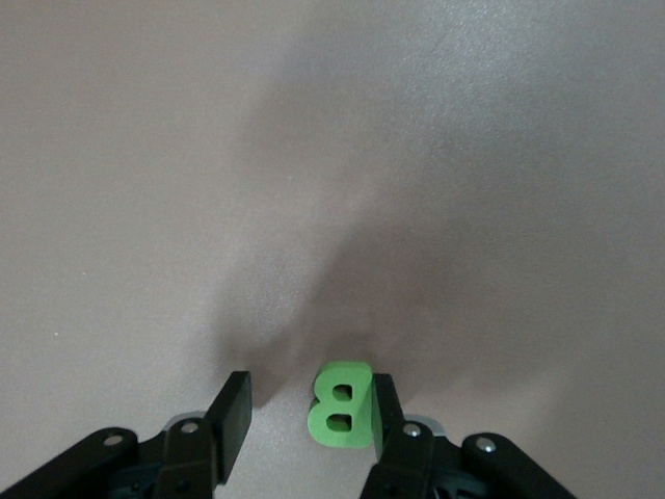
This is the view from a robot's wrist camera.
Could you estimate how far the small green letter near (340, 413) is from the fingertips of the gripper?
About 14 mm.
